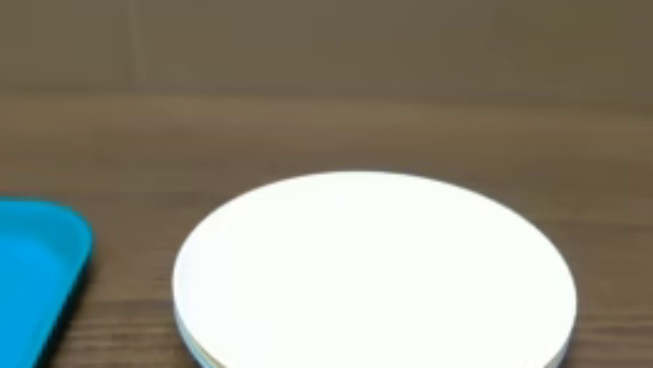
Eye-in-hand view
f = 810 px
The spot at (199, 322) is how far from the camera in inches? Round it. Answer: That's 14 inches.
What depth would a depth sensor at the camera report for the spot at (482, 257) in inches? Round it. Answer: Somewhere near 16 inches.
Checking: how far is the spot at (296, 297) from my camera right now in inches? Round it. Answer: I'd estimate 16 inches.
